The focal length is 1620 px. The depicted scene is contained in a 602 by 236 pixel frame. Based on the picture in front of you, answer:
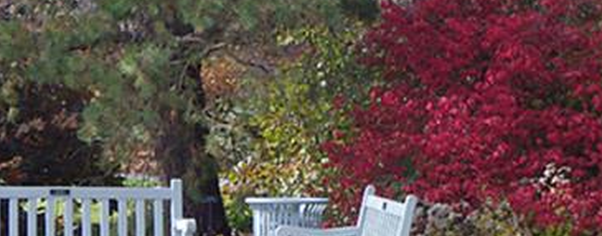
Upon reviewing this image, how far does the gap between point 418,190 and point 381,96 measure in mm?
959

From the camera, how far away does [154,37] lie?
487 inches

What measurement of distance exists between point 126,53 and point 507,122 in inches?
118

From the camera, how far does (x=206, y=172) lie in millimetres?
14155

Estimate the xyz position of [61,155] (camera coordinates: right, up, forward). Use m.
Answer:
(-2.10, -0.33, 14.28)

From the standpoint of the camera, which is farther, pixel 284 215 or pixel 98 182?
pixel 98 182

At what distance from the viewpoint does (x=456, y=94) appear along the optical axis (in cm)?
1286

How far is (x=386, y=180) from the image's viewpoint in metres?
13.1

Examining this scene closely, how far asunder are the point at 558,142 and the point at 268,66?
9.21 ft

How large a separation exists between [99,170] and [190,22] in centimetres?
302

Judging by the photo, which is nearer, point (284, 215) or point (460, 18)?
point (284, 215)

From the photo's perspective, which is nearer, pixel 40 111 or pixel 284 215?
pixel 284 215

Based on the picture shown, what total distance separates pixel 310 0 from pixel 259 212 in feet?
7.10

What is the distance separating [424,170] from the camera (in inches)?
504

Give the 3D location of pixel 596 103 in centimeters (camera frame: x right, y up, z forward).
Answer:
(230, 12, 1254)

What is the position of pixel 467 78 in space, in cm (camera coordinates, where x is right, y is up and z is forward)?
(135, 32, 1313)

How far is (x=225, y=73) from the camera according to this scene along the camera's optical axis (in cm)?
1680

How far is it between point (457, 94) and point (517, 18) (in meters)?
0.77

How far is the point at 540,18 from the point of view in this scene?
13.1m

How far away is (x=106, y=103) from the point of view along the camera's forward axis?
11.8 m

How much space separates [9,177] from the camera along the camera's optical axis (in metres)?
13.6
